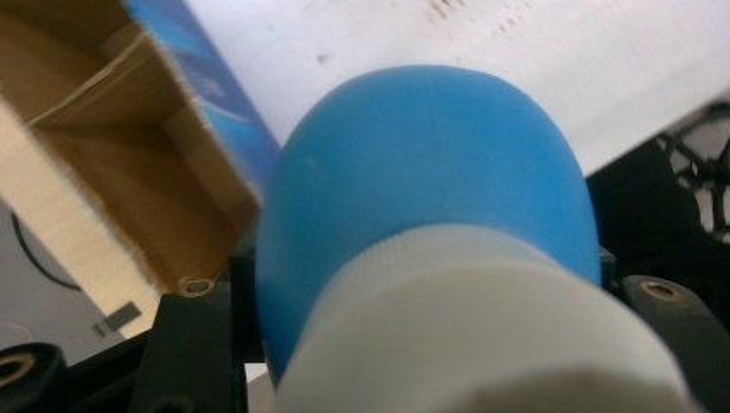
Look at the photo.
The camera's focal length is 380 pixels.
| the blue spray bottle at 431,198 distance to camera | 0.084 meters |
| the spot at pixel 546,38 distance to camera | 0.379 meters |
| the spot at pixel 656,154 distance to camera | 0.514 meters |
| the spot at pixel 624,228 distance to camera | 0.514 meters |
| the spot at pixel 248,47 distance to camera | 0.375 meters |
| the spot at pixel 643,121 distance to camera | 0.397 meters |
